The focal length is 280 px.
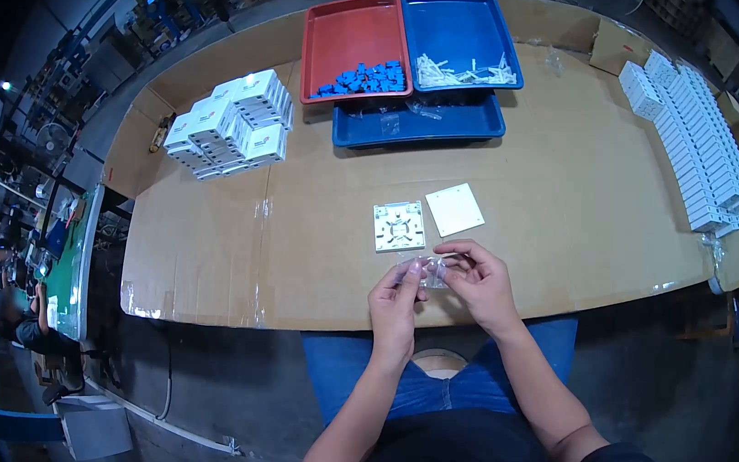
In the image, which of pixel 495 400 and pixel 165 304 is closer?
pixel 495 400

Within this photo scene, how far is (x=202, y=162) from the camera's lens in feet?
1.94

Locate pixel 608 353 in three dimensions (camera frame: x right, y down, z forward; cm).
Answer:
(118.5, 58.0, 91.3)

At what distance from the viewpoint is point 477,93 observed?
22.45 inches

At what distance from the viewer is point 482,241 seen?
18.68 inches

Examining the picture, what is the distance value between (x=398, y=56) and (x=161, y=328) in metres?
1.85

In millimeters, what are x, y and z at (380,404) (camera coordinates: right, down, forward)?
(12, 239, 338)

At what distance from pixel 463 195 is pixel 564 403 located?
1.328ft

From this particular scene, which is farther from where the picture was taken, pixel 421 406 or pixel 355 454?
pixel 421 406

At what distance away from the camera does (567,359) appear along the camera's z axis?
411mm

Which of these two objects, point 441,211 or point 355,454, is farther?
point 441,211

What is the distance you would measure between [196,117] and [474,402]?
781 mm

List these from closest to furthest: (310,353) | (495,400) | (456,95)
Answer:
(495,400), (310,353), (456,95)

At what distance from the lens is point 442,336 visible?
3.687ft

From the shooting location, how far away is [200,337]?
1.27 metres

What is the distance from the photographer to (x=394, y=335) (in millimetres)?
342

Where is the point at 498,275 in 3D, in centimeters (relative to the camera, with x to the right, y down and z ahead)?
(16.8, 5.6, 33.5)

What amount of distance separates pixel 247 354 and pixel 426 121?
1267mm

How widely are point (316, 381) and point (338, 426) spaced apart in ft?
0.61

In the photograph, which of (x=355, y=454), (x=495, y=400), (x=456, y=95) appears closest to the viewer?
(x=355, y=454)

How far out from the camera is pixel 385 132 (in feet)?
1.90

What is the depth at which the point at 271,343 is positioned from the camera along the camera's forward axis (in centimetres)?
116.8

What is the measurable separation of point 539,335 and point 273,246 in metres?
0.55
